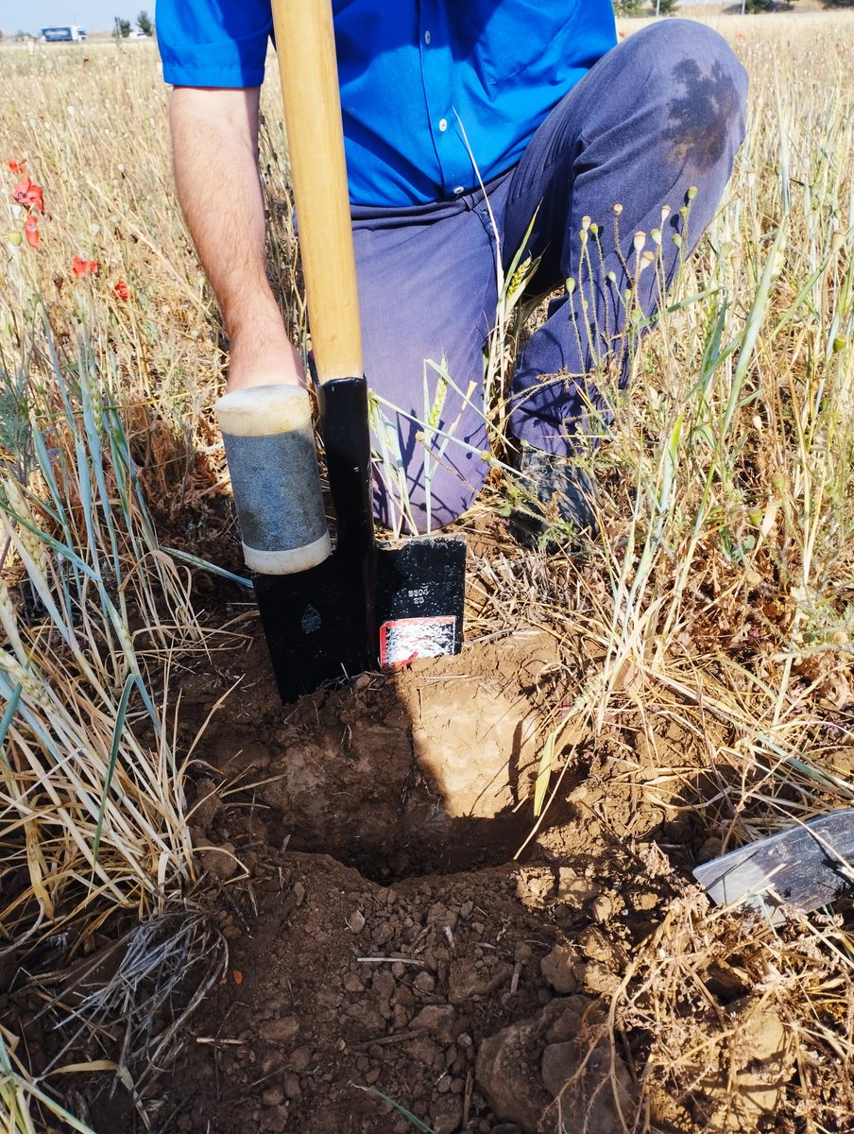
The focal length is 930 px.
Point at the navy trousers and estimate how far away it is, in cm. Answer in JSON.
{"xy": [575, 237], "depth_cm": 98.3}
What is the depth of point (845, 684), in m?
0.78
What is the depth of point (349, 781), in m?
0.86
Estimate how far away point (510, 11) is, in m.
1.03
